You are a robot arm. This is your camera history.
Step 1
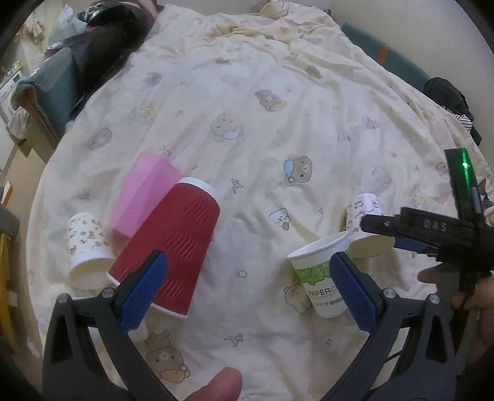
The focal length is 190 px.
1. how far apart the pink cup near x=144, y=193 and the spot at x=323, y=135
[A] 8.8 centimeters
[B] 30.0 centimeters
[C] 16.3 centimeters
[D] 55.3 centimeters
[B] 30.0 centimeters
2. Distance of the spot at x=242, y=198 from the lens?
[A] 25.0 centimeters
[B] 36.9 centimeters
[A] 25.0 centimeters
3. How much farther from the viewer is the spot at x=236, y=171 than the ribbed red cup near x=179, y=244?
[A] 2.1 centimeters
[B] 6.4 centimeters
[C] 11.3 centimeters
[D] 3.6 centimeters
[C] 11.3 centimeters
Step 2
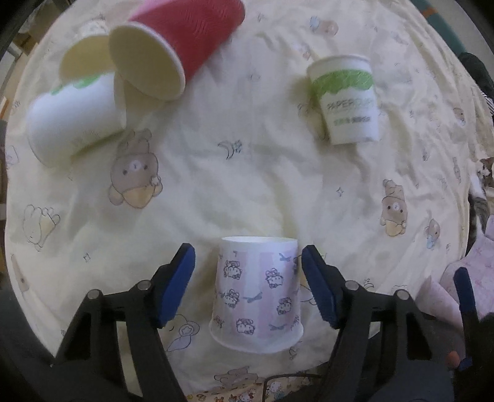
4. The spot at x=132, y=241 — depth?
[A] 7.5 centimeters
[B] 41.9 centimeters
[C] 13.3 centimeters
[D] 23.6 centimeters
[C] 13.3 centimeters
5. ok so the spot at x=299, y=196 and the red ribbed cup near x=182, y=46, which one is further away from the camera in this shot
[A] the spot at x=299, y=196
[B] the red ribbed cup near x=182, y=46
[A] the spot at x=299, y=196
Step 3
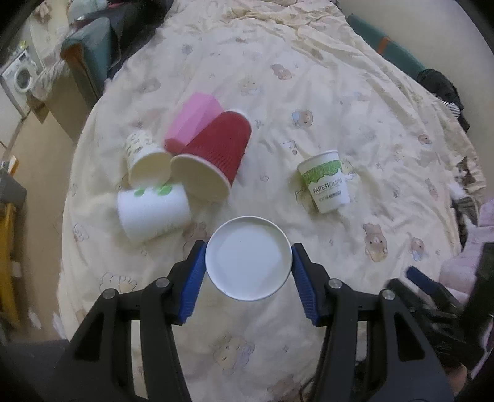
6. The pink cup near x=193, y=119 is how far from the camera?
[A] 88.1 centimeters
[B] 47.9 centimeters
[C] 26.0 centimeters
[C] 26.0 centimeters
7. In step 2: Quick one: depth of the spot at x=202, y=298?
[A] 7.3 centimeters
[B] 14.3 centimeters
[B] 14.3 centimeters
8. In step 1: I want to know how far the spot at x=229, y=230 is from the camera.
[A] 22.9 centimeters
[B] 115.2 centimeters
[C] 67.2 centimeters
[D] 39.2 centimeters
[A] 22.9 centimeters
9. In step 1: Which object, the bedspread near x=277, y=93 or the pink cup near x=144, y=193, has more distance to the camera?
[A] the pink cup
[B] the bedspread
[B] the bedspread
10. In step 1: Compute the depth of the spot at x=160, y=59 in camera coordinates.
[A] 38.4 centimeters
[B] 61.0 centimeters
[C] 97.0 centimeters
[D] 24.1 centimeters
[A] 38.4 centimeters
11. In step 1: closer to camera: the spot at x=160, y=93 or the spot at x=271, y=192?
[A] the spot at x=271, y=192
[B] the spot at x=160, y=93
[A] the spot at x=271, y=192
